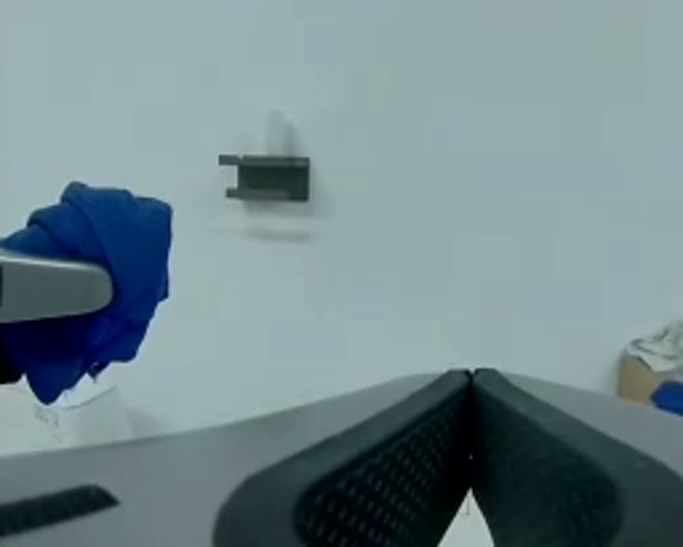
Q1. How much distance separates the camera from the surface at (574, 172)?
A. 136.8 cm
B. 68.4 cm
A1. B.

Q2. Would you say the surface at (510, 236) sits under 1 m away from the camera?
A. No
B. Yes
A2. B.

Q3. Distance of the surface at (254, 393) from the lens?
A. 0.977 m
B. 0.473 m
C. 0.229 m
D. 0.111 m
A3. A.

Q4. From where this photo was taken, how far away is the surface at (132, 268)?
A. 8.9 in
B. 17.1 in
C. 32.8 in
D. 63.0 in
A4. A.

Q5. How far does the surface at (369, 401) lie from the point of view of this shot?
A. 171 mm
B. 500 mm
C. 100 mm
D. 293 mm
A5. C.

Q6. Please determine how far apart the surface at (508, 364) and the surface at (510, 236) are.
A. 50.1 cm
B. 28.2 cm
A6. B.

